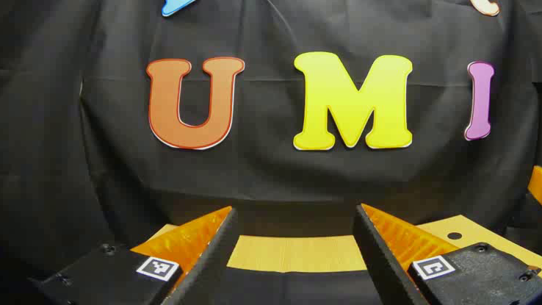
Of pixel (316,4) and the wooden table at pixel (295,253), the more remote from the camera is the wooden table at pixel (295,253).
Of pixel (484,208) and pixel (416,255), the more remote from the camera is pixel (484,208).
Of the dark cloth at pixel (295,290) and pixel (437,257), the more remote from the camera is the dark cloth at pixel (295,290).
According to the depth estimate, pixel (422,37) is 19 in from the camera.
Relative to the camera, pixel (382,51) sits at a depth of 20 in.
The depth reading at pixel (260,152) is 23 in.
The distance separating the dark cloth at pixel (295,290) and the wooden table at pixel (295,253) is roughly 6 in.
